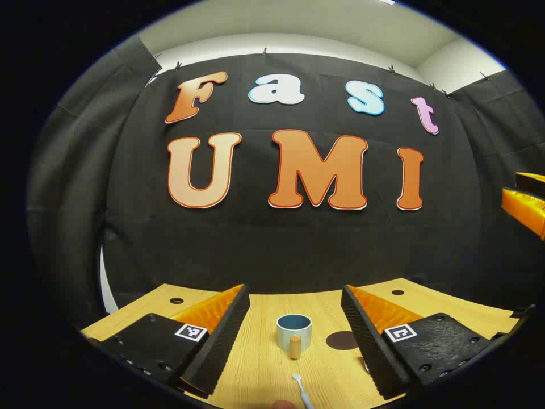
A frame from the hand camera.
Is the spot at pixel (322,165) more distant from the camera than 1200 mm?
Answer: no
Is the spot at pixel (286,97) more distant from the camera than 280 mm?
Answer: yes
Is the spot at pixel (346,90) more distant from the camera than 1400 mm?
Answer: no
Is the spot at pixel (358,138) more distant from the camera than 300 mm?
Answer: yes
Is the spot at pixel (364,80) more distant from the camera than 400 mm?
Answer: yes
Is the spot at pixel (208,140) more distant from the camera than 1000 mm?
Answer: no
